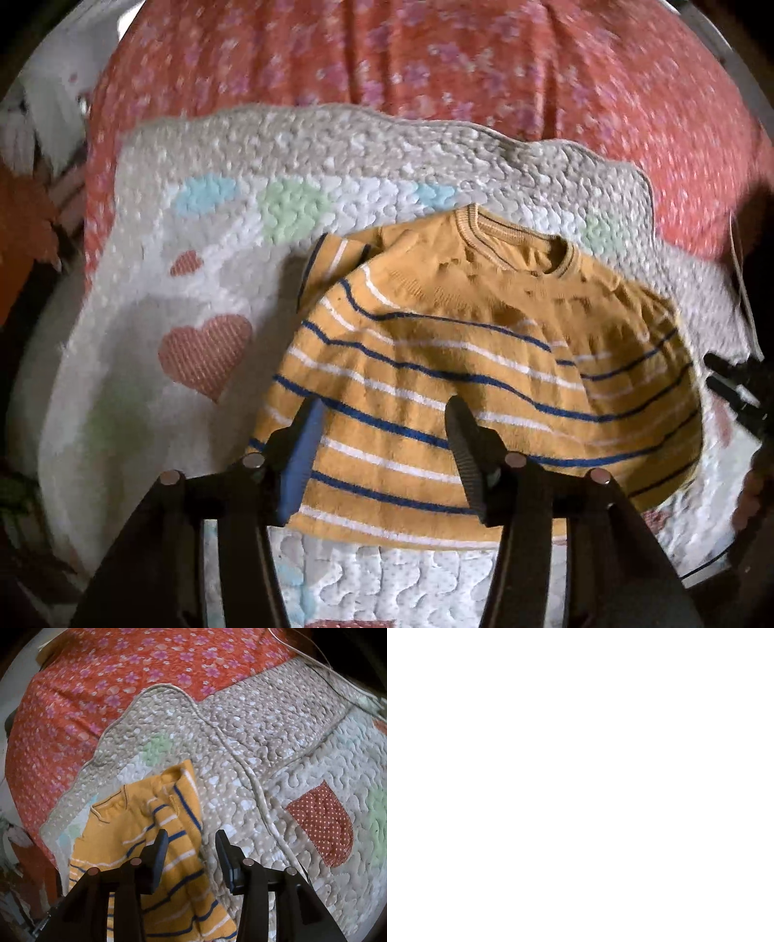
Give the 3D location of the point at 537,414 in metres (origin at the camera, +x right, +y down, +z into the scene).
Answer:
(0.093, 0.055, 0.160)

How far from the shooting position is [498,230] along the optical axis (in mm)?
299

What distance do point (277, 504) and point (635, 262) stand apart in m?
0.475

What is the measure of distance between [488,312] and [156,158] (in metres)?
0.446

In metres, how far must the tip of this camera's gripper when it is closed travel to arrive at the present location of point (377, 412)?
0.037

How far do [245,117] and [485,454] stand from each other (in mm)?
395

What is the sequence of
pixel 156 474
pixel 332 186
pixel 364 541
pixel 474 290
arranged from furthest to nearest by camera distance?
pixel 332 186
pixel 474 290
pixel 156 474
pixel 364 541

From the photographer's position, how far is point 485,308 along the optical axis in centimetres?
22.1

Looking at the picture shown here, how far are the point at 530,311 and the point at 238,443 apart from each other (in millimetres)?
240

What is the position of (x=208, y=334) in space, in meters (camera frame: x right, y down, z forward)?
(-0.157, 0.008, 0.232)

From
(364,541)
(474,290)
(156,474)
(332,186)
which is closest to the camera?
(364,541)

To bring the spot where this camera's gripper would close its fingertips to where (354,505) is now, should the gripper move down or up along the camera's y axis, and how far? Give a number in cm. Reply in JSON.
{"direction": "down", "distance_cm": 5.8}

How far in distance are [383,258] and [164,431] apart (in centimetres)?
22.1

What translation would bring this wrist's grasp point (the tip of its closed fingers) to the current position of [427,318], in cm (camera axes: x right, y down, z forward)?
(2.8, -3.9, 6.8)

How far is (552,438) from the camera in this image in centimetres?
15.1

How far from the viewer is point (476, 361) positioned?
0.561 feet

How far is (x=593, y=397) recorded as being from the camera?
0.607 feet

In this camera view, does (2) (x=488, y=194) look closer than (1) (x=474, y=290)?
No

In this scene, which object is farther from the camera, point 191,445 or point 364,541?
point 191,445

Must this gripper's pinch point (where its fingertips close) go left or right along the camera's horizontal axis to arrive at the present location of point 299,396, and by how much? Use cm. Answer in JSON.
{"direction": "left", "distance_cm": 4.9}

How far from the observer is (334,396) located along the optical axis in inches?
6.51

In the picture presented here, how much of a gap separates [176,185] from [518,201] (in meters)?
0.450

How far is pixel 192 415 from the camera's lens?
0.179 m

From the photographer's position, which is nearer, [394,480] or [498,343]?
[394,480]

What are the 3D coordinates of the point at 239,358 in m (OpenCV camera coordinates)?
(-0.119, 0.028, 0.221)

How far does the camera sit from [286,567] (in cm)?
12.3

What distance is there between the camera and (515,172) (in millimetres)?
319
